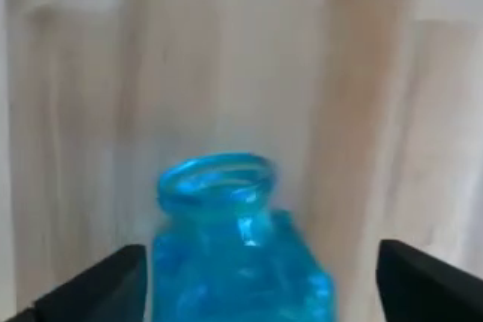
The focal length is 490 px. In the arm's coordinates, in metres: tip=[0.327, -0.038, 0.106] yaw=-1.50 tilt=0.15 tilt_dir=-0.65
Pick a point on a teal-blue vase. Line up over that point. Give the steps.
Teal-blue vase: at (242, 313)
Going straight down, the gripper lands at: (227, 185)
Offset right in the picture ≈ 0.004 m
Offset up in the picture ≈ -0.043 m
Picture right, in the arm's axes = (cos(yaw), sin(yaw)) = (cos(-1.50), sin(-1.50)) = (0.071, -0.997)
Picture up, in the arm's axes = (-sin(yaw), cos(yaw)) = (0.997, 0.071)
Move = offset right × picture right + offset up × picture up = 0.004 × (0.071, -0.997) + (-0.043) × (0.997, 0.071) = (-0.043, -0.007) m
New position = tip + move = (0.327, -0.038) + (-0.043, -0.007) = (0.284, -0.045) m
Distance to move = √((-0.043)² + (-0.007)²) = 0.044 m
Already lined up (within 0.02 m)? 0.044 ≥ 0.02, so no
